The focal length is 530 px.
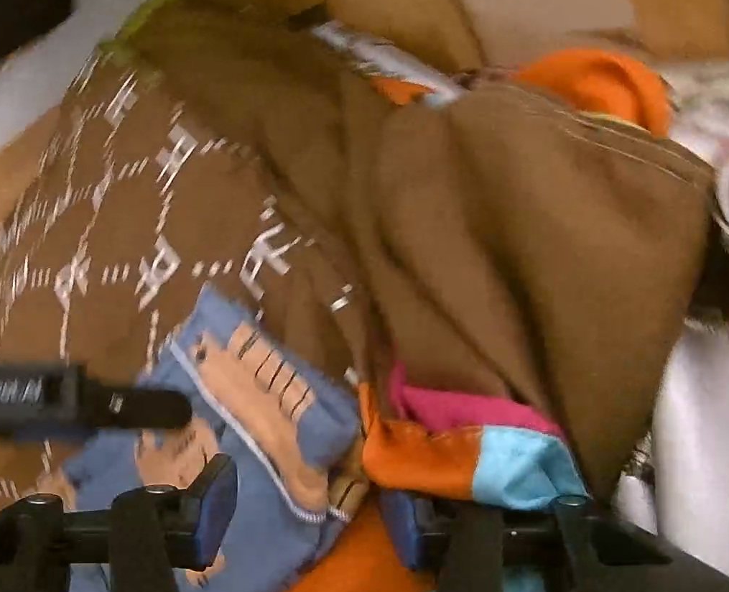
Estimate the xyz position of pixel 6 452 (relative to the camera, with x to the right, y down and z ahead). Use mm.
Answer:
(-221, 95, 269)

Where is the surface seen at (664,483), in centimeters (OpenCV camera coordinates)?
(5.8, 3.4, 8.6)

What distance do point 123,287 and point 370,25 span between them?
256mm

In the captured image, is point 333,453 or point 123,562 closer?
point 123,562

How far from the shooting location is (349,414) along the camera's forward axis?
0.151 meters

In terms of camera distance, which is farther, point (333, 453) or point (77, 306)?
point (77, 306)

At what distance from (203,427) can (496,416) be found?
13.4cm

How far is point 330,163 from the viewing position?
0.848 feet

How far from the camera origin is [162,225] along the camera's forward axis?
0.280 meters

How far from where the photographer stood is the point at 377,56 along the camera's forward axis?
0.307m

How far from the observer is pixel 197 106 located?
0.301 meters

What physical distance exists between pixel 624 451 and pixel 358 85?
0.723ft

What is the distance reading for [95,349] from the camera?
275 mm

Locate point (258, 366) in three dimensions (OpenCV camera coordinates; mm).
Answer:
(-36, 24, 180)

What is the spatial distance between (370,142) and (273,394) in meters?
0.112

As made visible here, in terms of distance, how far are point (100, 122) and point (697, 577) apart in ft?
1.376

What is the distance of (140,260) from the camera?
28.0 cm

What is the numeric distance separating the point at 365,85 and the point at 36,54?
481 millimetres

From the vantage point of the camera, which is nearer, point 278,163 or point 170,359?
point 170,359

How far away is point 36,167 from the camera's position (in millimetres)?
478

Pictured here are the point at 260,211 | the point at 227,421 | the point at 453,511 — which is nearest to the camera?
the point at 453,511

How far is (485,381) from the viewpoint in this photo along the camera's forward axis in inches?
3.97

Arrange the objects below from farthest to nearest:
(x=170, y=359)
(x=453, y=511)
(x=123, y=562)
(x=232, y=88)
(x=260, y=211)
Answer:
(x=232, y=88) → (x=260, y=211) → (x=170, y=359) → (x=453, y=511) → (x=123, y=562)
